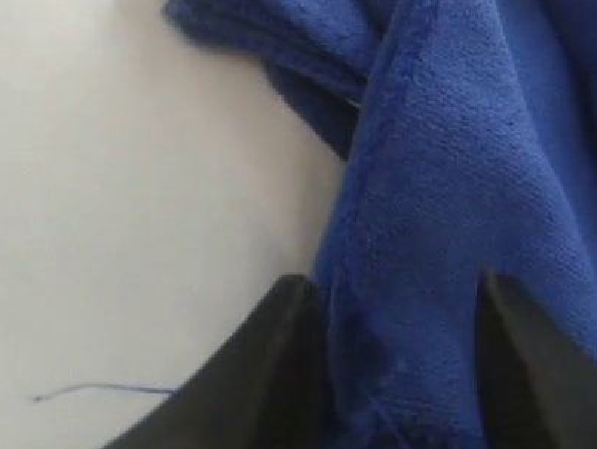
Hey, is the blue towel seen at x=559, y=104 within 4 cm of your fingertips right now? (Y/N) N
